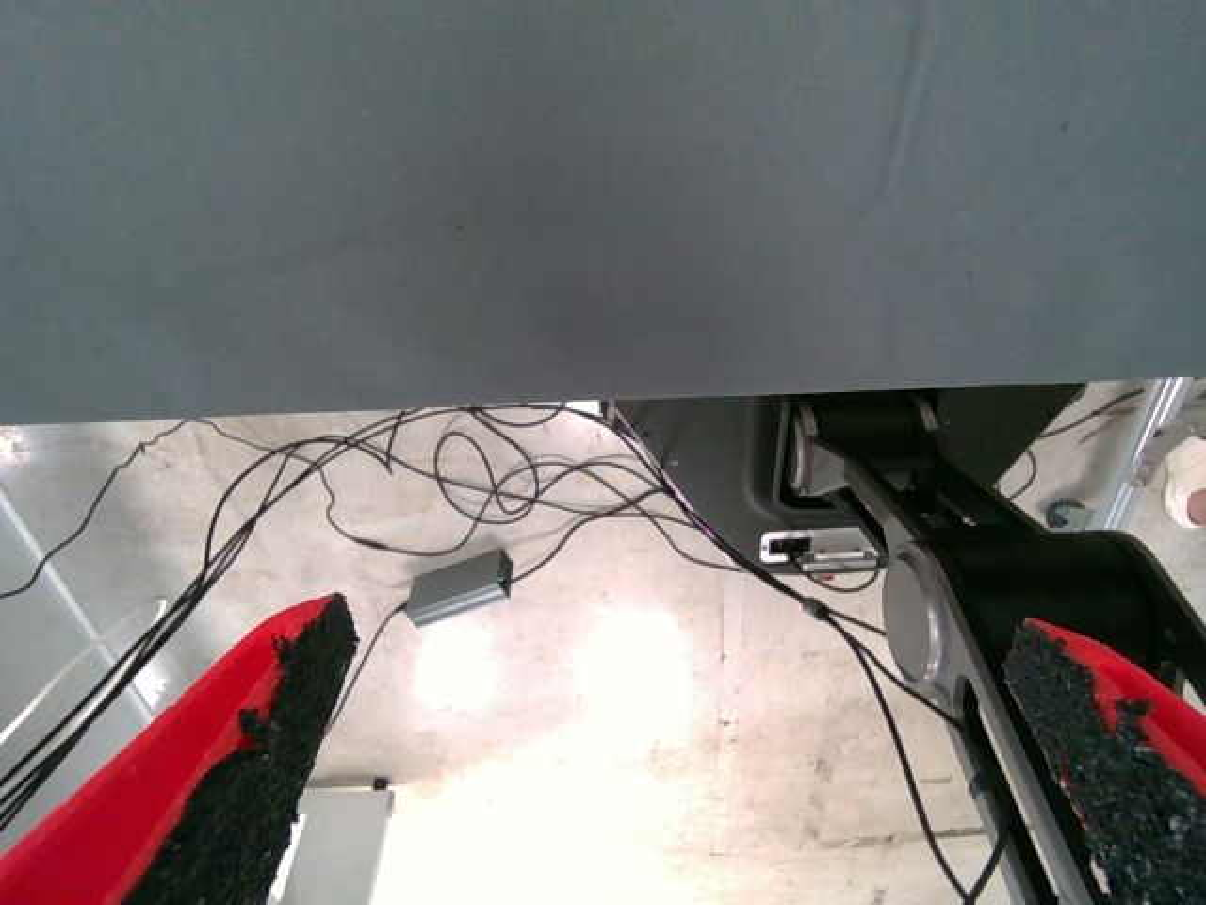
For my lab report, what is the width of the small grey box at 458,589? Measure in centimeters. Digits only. 9.9
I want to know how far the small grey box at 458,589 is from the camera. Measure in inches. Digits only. 56.0
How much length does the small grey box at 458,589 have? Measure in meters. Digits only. 0.224
